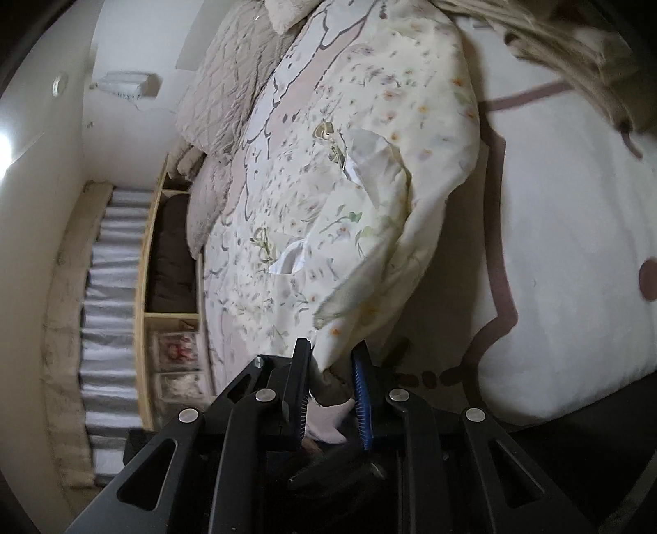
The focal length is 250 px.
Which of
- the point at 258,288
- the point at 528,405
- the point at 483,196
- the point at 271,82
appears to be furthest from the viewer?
the point at 271,82

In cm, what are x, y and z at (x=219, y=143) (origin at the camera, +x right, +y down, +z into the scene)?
(-44.2, -55.7, 83.4)

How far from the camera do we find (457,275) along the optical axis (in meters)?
0.147

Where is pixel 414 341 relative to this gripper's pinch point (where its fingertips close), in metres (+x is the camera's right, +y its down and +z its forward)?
(0.059, 0.006, 0.044)

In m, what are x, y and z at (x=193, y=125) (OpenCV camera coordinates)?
(-0.570, -0.654, 0.793)

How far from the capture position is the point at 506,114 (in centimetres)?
11.1

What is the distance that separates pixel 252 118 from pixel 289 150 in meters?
0.469

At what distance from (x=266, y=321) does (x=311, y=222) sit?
0.650 ft

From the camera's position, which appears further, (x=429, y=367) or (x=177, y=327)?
(x=177, y=327)

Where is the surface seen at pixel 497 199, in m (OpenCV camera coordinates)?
(0.101, -0.050, 0.124)

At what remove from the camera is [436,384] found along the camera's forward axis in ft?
0.503

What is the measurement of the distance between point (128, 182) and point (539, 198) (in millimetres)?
1923

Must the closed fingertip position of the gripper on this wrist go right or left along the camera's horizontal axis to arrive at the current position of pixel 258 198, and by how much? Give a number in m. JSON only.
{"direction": "left", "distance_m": 0.167}

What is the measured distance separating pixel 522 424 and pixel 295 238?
0.338m

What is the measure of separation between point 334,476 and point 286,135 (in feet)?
1.680

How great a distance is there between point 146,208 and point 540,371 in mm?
1785

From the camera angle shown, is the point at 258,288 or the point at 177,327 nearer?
the point at 258,288

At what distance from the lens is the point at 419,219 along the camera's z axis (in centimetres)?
12.7

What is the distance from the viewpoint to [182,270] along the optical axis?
3.193 ft

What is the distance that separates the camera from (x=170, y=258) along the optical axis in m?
0.961

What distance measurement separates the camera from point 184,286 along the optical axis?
3.122ft

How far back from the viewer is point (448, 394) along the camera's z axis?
0.145m

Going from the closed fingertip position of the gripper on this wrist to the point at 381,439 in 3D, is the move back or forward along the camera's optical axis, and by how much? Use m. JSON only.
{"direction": "back", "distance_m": 0.063}

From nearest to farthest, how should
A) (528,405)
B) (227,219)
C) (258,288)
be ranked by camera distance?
1. (528,405)
2. (258,288)
3. (227,219)

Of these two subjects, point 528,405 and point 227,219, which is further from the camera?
point 227,219

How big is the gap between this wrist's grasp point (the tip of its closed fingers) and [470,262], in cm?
9.9

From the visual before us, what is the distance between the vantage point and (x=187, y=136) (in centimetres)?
83.5
